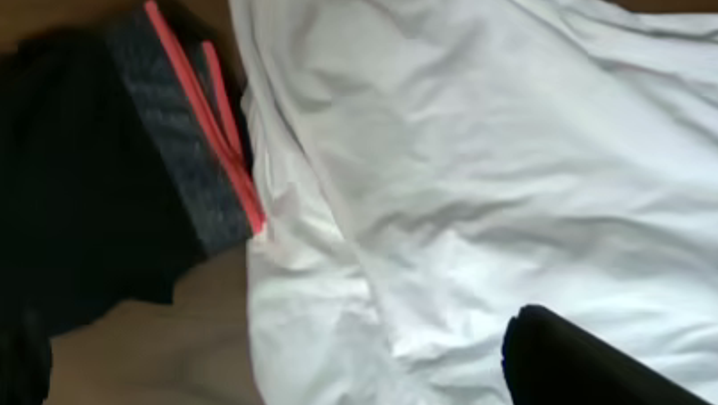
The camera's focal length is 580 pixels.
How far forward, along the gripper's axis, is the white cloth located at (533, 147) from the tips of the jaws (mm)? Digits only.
342
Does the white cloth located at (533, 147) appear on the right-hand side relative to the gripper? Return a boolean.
True
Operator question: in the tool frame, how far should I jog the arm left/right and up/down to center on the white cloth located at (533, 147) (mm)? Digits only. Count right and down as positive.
(206, 143)
